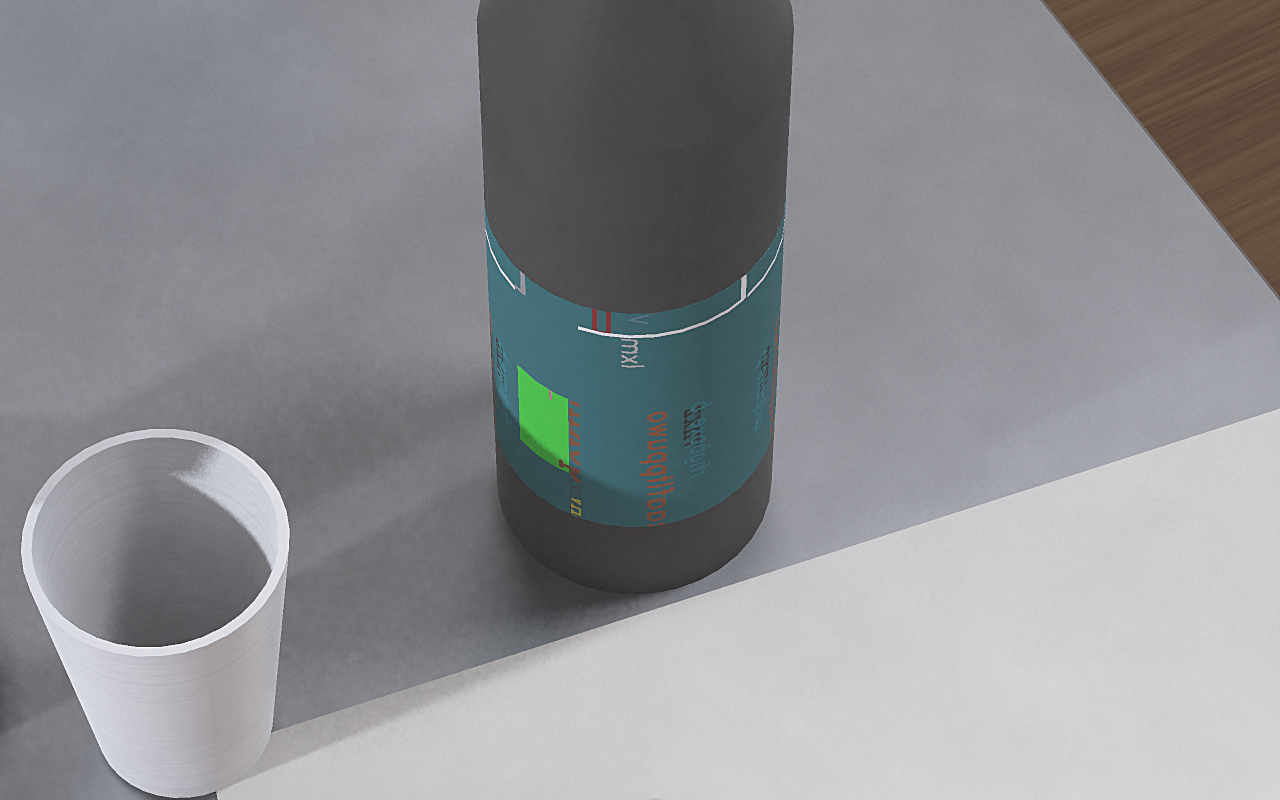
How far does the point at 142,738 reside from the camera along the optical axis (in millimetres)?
1349

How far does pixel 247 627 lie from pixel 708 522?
0.562 feet

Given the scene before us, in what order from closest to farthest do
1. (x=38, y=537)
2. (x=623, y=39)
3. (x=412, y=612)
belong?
(x=623, y=39)
(x=38, y=537)
(x=412, y=612)

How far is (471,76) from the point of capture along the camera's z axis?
154.4 centimetres

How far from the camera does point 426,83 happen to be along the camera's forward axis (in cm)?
154.3

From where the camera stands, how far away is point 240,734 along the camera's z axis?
1365 mm

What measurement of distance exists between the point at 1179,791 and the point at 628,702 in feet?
0.561

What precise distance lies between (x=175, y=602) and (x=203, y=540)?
0.112ft

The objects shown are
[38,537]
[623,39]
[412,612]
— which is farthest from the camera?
[412,612]

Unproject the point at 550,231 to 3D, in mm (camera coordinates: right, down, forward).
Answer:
(-25, -47, 1280)

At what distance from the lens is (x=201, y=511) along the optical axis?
1360 mm

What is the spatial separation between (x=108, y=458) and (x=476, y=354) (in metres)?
0.180

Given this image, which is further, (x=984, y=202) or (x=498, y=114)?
(x=984, y=202)

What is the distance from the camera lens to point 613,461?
1368mm

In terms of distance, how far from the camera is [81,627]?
1.370 meters

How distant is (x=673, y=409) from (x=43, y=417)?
236mm

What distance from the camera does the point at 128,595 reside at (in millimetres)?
1386

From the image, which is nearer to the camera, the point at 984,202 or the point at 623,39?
the point at 623,39

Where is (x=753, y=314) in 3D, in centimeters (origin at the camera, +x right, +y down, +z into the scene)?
(3.3, -2.5, 133.2)

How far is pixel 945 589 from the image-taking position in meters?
1.430

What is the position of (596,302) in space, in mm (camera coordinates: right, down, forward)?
(-12, -28, 1300)

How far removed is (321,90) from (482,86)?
11.07 inches
